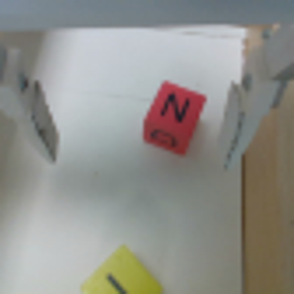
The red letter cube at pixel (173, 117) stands 1.5in high.
